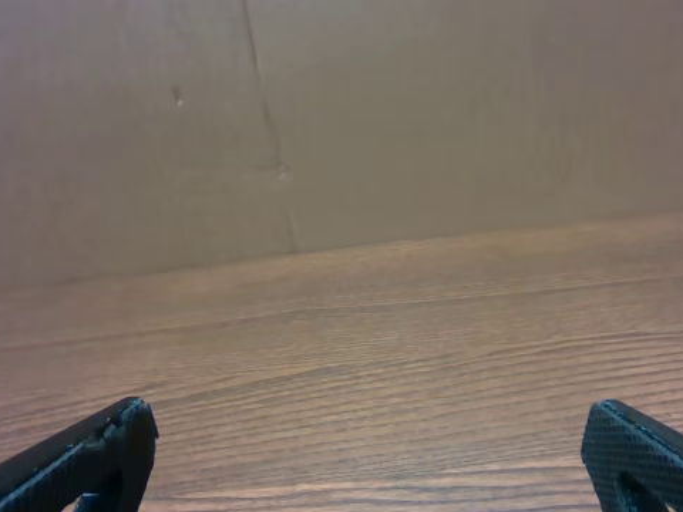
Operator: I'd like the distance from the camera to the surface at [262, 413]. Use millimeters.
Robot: The depth is 374 millimeters.
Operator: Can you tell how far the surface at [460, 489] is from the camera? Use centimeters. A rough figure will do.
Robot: It's 28 centimeters away.
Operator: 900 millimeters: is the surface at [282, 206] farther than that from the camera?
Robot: No.
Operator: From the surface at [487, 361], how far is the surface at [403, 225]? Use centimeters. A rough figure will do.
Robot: It comes to 27 centimeters.
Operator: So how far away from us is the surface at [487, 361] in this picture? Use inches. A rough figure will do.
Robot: It's roughly 15 inches from the lens.
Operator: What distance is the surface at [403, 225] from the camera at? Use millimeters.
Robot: 622 millimeters.
